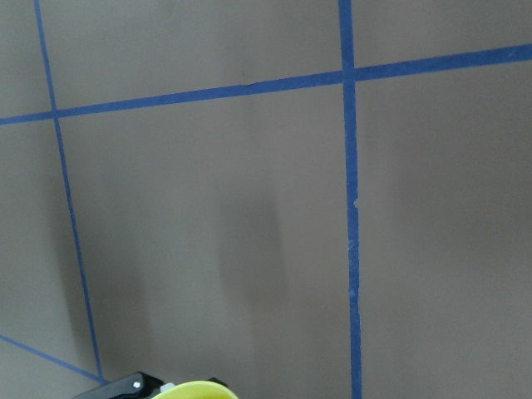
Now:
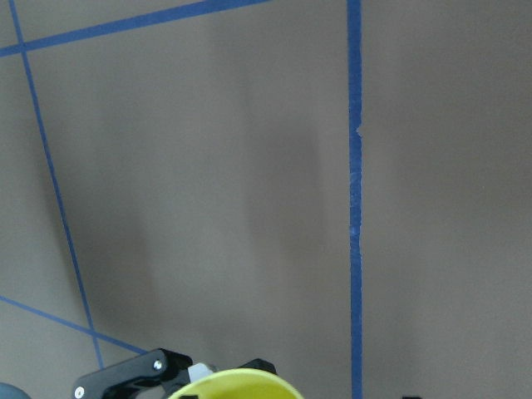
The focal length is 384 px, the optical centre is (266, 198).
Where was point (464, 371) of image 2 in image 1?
out of view
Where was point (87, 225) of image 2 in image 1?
[103, 276]
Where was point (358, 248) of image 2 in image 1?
[357, 308]
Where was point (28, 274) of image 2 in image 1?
[42, 320]
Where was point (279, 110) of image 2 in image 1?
[285, 182]
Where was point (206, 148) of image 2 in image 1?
[218, 211]
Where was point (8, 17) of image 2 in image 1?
[44, 88]
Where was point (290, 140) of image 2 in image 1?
[295, 208]
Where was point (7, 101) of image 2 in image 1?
[36, 160]
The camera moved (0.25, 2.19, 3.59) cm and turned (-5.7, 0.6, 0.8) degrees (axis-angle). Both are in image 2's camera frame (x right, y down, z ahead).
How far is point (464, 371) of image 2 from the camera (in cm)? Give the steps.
In image 1: out of view, so can't triangulate
Depth ≈ 30.0 cm
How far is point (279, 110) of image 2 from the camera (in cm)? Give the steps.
In image 1: (285, 182)
Lens distortion: small
Corrected for the turn = (285, 182) rotated by (5.7, -0.6, -0.8) degrees = (281, 143)
Parallax in y = 143 − 110 = 33 px
Pixels from centre = 143 − 198 = -55 px
Depth = (focal length × move down − pixels from centre × move ahead) / parallax = (384 × 2.19 − (-55) × 3.59) / 33 = (840.96 − (-197.45)) / 33 = 1038.41 / 33 = 31.5 cm
